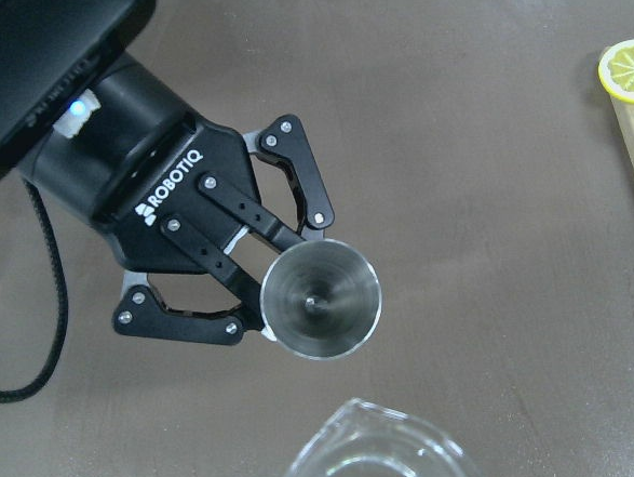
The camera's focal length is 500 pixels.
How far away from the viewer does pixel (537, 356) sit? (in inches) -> 14.6 in
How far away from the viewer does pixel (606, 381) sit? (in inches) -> 14.2 in
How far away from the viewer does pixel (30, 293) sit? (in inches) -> 17.6 in
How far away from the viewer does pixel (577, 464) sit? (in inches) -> 13.7 in
